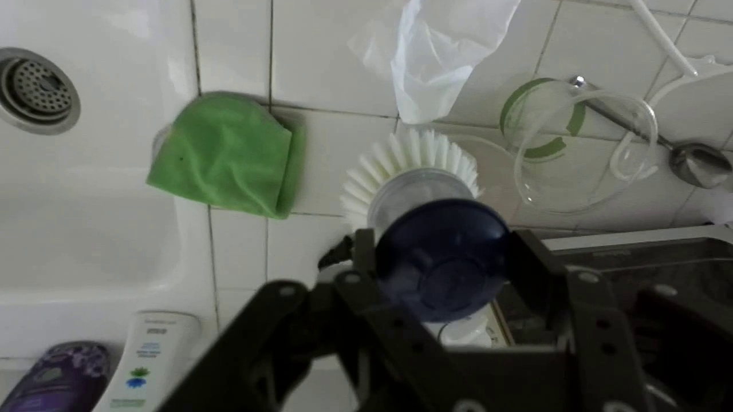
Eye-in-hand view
Question: With only rightward moves allowed in the camera's view, which of the green scrubber or the dark blue cap seen at (441, 246) should be moved to close the gap between them?
Answer: the green scrubber

Question: Rotate the picture 90 degrees clockwise. Does the green scrubber end up below or above the dark blue cap seen at (441, 246)?
Answer: above

Question: If a banner gradually covered the image from the bottom up, which of the green scrubber or the dark blue cap seen at (441, 246) would be hidden first?
Answer: the dark blue cap

Question: If a fog effect that thickens with distance were added to this image, which of the green scrubber or the dark blue cap seen at (441, 246) would look more washed out?
Answer: the green scrubber

Question: Starting at the camera, which would the arm touch after the longer straight move, the green scrubber or the dark blue cap seen at (441, 246)?
Answer: the green scrubber

